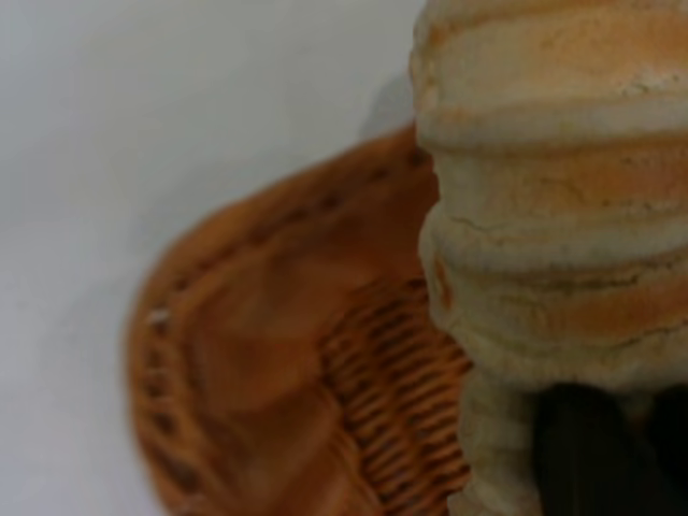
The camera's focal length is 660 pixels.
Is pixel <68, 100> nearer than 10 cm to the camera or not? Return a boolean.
false
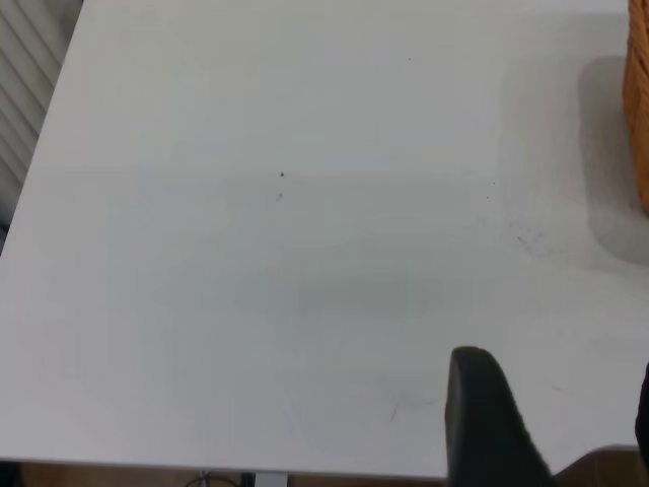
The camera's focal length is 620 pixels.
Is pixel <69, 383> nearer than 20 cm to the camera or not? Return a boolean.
false
